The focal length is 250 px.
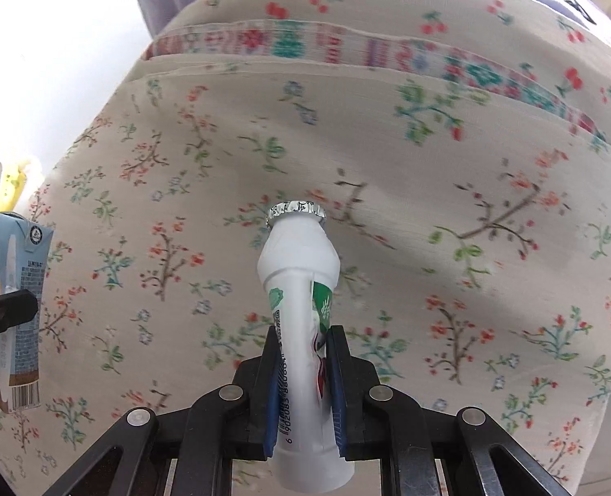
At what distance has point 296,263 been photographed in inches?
3.98

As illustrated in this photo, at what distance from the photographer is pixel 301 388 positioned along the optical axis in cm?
8.2

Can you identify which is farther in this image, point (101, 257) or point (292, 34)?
point (101, 257)

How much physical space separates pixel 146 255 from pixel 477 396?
303 mm

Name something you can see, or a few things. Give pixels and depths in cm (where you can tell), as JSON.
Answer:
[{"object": "carton", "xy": [25, 354]}, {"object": "bottle", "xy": [298, 265], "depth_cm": 10.1}]

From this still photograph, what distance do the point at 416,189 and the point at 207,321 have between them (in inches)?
6.90

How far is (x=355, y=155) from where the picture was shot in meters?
0.166

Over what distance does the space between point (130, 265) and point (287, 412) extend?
20.0 cm

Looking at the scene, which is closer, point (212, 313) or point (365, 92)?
point (365, 92)

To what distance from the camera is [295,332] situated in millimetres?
91

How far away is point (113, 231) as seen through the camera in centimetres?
21.5

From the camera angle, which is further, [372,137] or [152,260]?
[152,260]

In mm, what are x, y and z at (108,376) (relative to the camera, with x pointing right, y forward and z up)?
(-176, 158, -113)

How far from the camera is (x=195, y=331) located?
176mm

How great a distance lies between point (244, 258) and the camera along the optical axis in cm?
19.7

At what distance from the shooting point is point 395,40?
0.374ft

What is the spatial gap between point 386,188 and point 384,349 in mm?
111

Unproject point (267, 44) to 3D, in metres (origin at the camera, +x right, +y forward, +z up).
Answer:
(-0.029, 0.149, 0.154)
